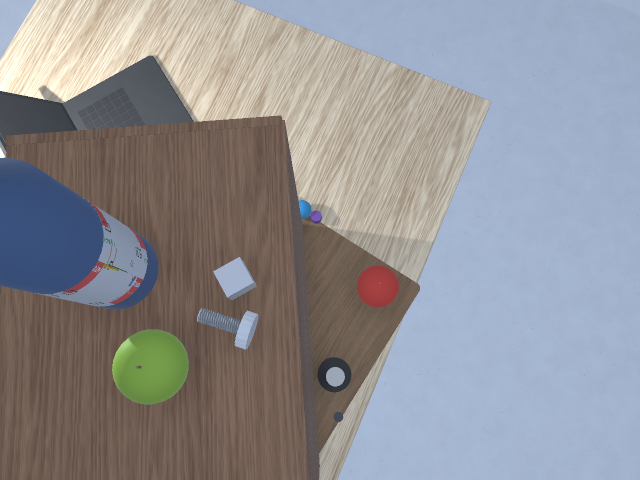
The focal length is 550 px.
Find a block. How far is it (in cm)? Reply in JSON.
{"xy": [235, 278], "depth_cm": 57.5}
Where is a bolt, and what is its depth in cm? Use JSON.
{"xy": [232, 325], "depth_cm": 57.2}
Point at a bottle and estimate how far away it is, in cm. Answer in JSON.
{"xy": [334, 374], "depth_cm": 88.7}
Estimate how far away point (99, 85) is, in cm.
123.2
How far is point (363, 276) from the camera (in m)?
1.088
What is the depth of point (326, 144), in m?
1.211
